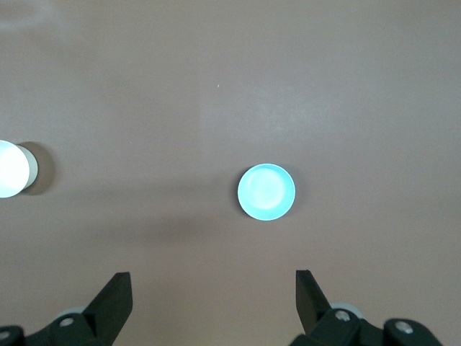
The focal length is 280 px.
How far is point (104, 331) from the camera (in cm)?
11.8
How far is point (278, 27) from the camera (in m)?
0.58
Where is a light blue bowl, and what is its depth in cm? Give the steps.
Position in the image: (266, 185)
Opposite edges: (266, 163), (266, 220)
Size in pixels = 220 − 163 = 57 px
True size ≈ 12.0 cm
Distance = focal length × true size ÷ size in pixels = 280 × 12.0 ÷ 57 = 58.9 cm
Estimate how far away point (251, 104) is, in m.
0.60
